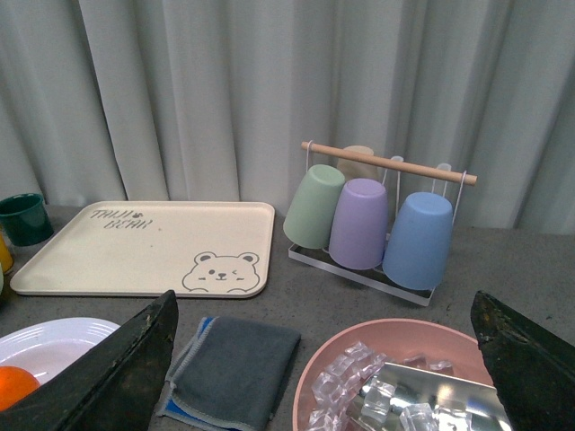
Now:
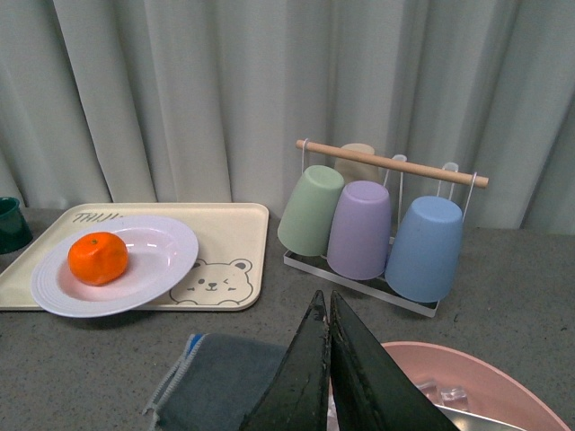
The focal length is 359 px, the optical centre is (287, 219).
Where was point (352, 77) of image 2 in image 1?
[354, 84]
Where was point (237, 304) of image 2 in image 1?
[245, 292]
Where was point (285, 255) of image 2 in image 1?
[290, 249]
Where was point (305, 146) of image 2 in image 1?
[309, 148]
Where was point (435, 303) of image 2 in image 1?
[428, 293]
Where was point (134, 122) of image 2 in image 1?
[150, 124]
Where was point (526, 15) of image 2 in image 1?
[516, 28]
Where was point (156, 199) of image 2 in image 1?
[169, 197]
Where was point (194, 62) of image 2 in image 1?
[207, 69]
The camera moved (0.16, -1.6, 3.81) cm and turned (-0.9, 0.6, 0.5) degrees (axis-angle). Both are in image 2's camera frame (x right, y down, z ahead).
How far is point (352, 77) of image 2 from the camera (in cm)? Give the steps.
In image 1: (354, 84)
Lens distortion: small
With the camera's turn undone = (354, 84) rotated by (0.9, -0.6, -0.5) degrees = (349, 77)
Disparity in x = 349 − 352 = -3 px, too small to triangulate
Depth ≈ 55.7 cm
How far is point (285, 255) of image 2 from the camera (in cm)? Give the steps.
In image 1: (290, 249)
Lens distortion: small
With the camera's turn undone = (290, 249) rotated by (0.9, -0.6, -0.5) degrees = (286, 243)
Disparity in y = 243 − 255 = -12 px
Pixels from centre = 243 − 219 = 24 px
Depth = (focal length × move down − pixels from centre × move ahead) / disparity = (359 × (-1.6) − 24 × 3.81) / (-12) = (-574.4 − 91.44) / (-12) = -665.84 / (-12) = 55.5 cm
